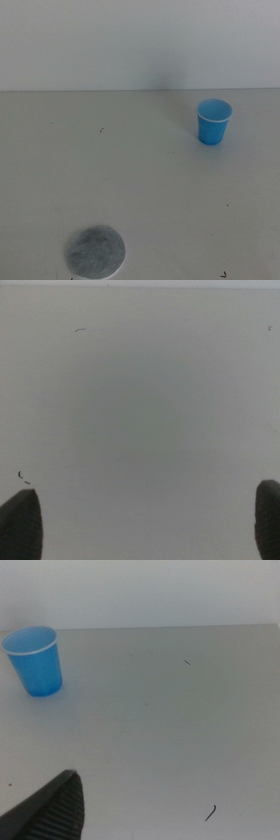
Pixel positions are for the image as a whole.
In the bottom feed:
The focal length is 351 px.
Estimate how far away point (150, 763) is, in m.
0.393
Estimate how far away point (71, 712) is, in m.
0.461
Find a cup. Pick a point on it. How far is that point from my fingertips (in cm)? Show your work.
Where the fingertips would meet: at (192, 793), depth ≈ 11.9 cm
Cup: at (34, 661), depth ≈ 44.6 cm
Ahead = object depth − fingertip depth = 44.6 − 11.9 = 32.7 cm
Right of the fingertips ≈ -18.1 cm
Down from the fingertips ≈ -7.9 cm
Straight-line distance = √(ahead² + right² + down²) = √(32.7² + (-18.1)² + (-7.9)²) = 38.2 cm
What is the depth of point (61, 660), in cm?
56.2
